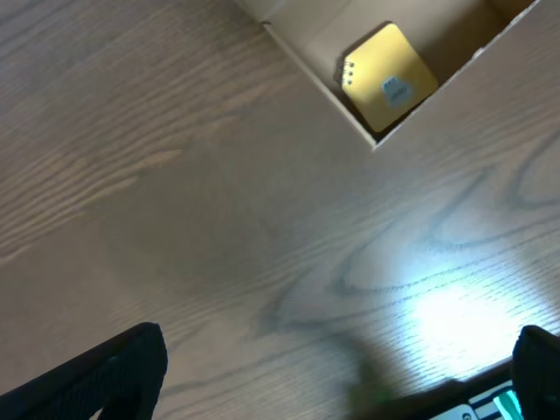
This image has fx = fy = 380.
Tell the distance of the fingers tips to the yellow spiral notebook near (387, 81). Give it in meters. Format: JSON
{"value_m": 0.334}

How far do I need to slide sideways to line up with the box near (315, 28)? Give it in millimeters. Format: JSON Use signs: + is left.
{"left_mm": 21}

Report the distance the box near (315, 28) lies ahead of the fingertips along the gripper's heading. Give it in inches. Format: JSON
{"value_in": 14.3}

